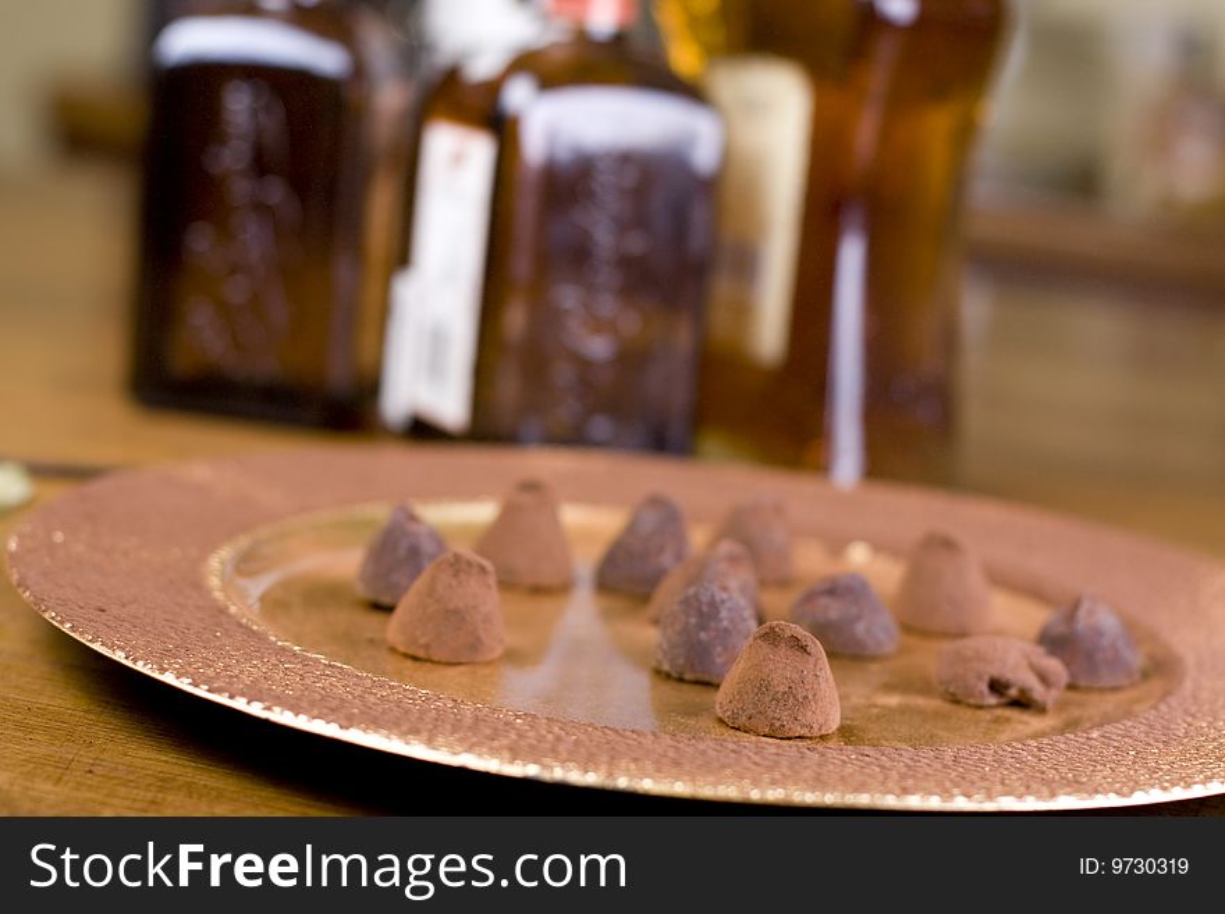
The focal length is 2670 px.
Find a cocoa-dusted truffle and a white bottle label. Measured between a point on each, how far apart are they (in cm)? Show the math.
Cocoa-dusted truffle: pixel (1000, 672), depth ≈ 59.8 cm
White bottle label: pixel (440, 281), depth ≈ 83.6 cm
Gap across the image ≈ 17.5 cm
Depth gap = 83.6 - 59.8 = 23.8 cm
Straight-line distance = √(gap across the image² + depth gap²) = √(17.5² + 23.8²) = 29.5 cm
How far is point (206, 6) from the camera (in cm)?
84.9
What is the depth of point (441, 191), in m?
0.835
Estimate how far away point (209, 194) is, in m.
0.861
